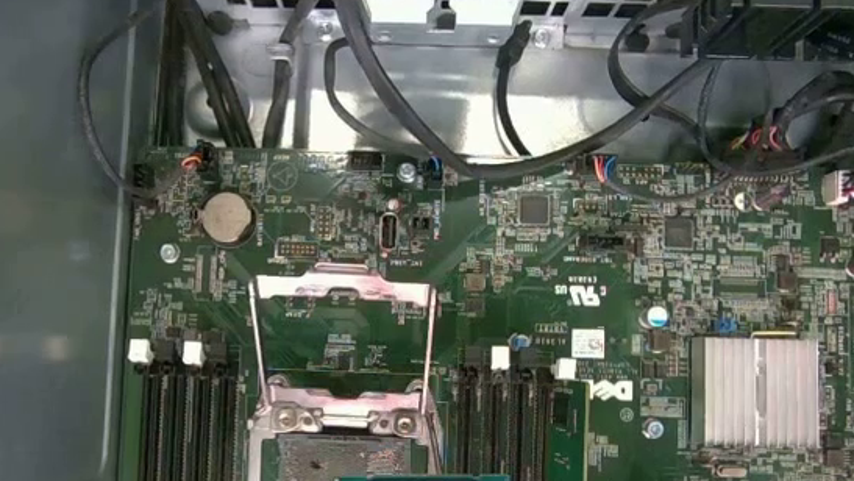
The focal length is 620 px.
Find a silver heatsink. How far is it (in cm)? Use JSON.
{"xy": [754, 388], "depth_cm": 23.1}
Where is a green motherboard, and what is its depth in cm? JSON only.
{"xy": [581, 291], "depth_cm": 24.6}
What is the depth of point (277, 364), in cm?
24.7
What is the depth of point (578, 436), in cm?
21.4
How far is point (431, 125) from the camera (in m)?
0.266
